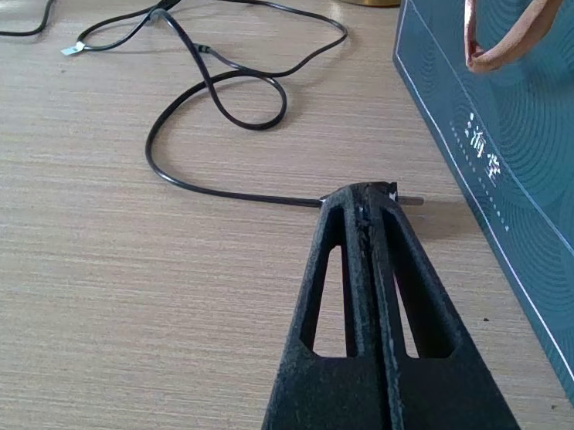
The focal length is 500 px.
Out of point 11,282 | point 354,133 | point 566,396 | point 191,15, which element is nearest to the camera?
point 566,396

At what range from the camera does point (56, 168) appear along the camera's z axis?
0.331m

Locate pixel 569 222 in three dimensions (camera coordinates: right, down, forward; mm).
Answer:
(119, 3, 201)

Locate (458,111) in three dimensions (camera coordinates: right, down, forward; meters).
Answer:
(0.100, -0.060, 0.284)

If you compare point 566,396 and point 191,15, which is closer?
point 566,396

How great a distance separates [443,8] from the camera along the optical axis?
0.924 feet

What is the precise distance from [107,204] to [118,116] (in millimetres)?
85

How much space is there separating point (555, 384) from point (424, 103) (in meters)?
0.191

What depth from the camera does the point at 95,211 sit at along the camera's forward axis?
0.994ft

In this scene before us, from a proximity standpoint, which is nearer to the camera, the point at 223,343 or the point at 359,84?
the point at 223,343

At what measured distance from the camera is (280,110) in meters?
0.353

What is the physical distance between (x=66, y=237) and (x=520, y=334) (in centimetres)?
25.1

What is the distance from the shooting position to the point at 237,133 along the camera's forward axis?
0.343 m

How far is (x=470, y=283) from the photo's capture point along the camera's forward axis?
26.0cm

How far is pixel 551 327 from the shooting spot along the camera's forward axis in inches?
8.80

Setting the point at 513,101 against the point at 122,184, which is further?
the point at 122,184

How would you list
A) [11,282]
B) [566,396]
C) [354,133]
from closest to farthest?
[566,396] → [11,282] → [354,133]

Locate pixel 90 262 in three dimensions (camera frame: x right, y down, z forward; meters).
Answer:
(-0.106, 0.026, 0.277)

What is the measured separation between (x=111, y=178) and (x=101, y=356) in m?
0.124

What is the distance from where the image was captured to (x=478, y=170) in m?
0.272

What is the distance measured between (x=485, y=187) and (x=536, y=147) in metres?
0.054

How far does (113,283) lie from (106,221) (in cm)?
4.6

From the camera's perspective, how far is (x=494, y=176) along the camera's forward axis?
0.256 meters
